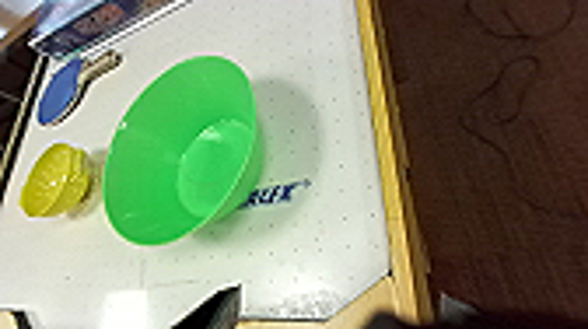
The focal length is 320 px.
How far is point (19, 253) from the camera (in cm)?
49.0
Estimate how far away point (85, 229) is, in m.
0.431
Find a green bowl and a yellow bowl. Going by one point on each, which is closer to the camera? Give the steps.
Green bowl: pixel (180, 148), depth ≈ 38.9 cm
Yellow bowl: pixel (54, 180), depth ≈ 47.1 cm
Compare the depths: 38.9 < 47.1
Closer: green bowl
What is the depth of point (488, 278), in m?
0.829
